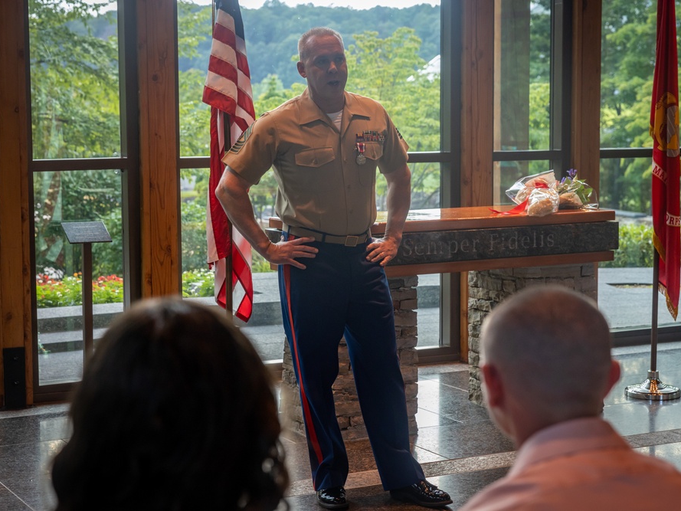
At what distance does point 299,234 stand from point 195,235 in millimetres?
2006

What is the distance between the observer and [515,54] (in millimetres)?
6193

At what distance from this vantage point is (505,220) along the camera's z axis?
4.55 metres

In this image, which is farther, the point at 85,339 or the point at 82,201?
the point at 82,201

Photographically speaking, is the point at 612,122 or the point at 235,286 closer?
the point at 235,286

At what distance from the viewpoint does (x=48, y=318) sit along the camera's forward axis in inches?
205

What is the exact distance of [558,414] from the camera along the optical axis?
1.28 meters

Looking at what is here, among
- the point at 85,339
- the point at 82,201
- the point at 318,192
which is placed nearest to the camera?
the point at 318,192

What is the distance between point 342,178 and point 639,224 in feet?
12.9

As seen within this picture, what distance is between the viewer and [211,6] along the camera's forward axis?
5416mm

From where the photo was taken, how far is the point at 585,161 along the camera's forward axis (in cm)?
644

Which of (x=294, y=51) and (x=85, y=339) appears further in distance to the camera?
(x=294, y=51)

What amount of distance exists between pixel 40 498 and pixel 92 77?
250 centimetres

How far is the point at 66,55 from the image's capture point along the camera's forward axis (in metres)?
5.14

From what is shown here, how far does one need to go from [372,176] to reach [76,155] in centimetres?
223

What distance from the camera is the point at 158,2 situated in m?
5.15

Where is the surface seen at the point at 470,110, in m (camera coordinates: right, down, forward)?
(0.85, -0.94, 6.02)

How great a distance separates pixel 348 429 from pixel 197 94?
2.20 metres

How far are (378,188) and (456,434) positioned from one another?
6.79 ft

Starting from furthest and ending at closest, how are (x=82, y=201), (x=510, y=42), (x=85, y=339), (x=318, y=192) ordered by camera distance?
(x=510, y=42)
(x=82, y=201)
(x=85, y=339)
(x=318, y=192)

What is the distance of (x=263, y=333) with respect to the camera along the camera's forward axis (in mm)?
5837

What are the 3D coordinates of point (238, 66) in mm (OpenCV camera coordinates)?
(-501, -931, 4548)

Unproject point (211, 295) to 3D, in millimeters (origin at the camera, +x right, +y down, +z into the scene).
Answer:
(-796, 245, 5681)
